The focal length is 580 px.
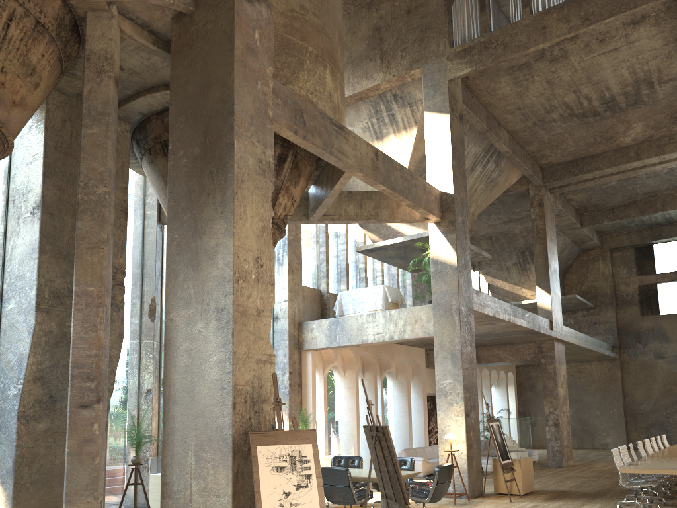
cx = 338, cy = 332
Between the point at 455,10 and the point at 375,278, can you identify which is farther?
the point at 375,278

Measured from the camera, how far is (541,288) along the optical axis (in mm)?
18187

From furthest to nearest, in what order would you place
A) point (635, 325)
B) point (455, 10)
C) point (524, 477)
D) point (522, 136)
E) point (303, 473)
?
point (635, 325) → point (522, 136) → point (455, 10) → point (524, 477) → point (303, 473)

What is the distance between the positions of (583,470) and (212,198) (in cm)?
1412

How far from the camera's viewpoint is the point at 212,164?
6259 mm

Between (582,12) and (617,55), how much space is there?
2.30 m

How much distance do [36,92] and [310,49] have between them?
4.19 metres

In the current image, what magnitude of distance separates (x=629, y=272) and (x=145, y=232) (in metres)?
21.6

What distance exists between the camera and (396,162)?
426 inches

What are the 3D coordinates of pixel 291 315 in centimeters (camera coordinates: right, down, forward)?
(-118, -42, 1465)

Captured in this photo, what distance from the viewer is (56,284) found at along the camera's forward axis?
26.3ft

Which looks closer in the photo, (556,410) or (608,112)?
(608,112)

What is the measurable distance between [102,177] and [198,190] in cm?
109

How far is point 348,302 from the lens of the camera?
582 inches

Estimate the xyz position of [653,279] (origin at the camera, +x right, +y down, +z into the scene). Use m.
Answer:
(13.50, -2.28, 24.89)

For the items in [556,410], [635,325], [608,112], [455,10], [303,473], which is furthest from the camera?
[635,325]

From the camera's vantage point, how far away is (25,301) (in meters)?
7.94

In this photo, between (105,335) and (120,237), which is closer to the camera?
(105,335)

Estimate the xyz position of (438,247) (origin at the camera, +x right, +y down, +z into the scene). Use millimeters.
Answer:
(2101, -1806, 12269)

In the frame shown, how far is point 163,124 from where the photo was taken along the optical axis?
8.96 metres

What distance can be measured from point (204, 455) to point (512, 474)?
308 inches

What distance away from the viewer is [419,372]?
19392mm

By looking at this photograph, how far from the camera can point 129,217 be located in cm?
4460
